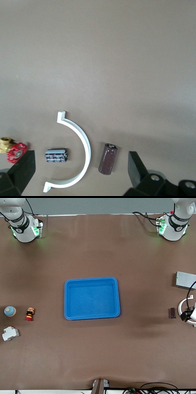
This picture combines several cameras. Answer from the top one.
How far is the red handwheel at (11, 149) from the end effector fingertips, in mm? Roughly 271 millimetres.
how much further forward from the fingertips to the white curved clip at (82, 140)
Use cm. Roughly 18.3 centimetres.
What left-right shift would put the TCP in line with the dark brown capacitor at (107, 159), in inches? Right by 1.7 inches.
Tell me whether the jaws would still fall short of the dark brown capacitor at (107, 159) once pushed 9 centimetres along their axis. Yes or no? Yes.
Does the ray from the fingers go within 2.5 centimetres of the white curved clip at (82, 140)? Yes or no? No.
